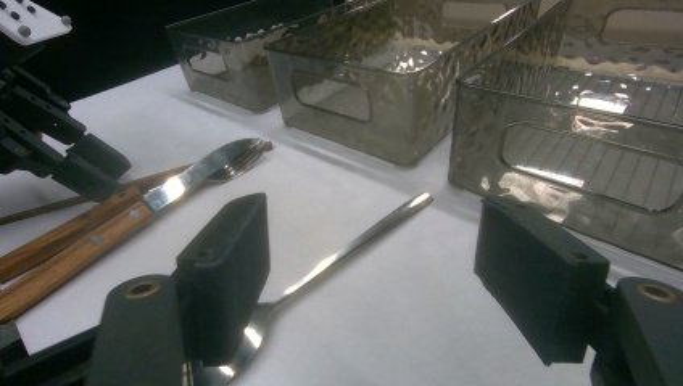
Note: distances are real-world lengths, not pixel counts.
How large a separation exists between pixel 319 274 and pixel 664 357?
0.167 metres

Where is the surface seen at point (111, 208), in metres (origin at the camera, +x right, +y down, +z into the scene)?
(-0.161, 0.011, 0.244)

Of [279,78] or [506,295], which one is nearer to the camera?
[506,295]

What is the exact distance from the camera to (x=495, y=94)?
0.192 m

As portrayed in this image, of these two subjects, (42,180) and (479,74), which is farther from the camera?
(42,180)

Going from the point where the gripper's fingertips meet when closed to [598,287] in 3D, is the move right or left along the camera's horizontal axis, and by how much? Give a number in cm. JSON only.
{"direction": "right", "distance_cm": 4.1}

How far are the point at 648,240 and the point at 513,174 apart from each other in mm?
73

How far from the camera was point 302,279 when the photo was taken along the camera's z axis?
0.201m

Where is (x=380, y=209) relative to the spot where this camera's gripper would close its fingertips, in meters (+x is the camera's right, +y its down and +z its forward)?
(0.019, 0.005, 0.130)

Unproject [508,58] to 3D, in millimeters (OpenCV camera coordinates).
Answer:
(125, -101, 261)

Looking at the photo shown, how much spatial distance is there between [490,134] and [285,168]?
160 mm

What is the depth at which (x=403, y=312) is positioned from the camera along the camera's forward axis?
0.589 ft

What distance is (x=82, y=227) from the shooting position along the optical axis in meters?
0.238

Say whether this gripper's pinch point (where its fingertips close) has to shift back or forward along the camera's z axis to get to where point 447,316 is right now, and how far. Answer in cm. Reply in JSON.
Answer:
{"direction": "forward", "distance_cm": 6.4}

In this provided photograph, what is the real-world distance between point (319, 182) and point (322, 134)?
0.062m

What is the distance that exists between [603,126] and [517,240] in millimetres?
124

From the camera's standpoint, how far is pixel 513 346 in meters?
0.160

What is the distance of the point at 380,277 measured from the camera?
0.651ft

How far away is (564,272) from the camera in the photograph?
6.8 centimetres

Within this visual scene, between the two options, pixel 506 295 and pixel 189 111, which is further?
pixel 189 111

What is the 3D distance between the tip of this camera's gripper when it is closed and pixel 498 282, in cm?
4.2

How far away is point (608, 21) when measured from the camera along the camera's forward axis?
13.43 inches

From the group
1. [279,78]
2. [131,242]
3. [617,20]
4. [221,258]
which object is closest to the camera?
[221,258]

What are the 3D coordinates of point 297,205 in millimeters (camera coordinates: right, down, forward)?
(-32, 9, 255)

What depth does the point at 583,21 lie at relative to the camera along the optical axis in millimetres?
352

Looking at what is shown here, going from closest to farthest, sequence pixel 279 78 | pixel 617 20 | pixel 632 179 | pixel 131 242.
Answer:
pixel 632 179, pixel 131 242, pixel 279 78, pixel 617 20

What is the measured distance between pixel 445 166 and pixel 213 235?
22.7cm
